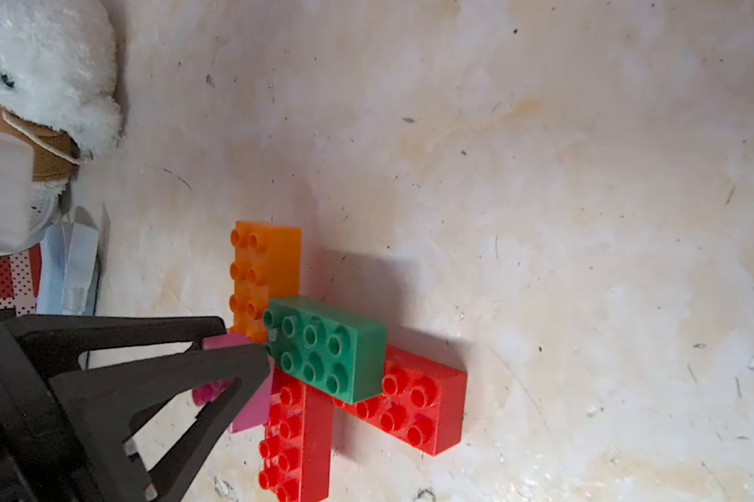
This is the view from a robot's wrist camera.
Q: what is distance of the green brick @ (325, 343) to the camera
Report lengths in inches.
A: about 8.7in
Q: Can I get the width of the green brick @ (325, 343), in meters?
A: about 0.034m
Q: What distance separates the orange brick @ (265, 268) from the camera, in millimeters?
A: about 249mm
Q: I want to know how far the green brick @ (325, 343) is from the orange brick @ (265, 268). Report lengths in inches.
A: about 2.2in
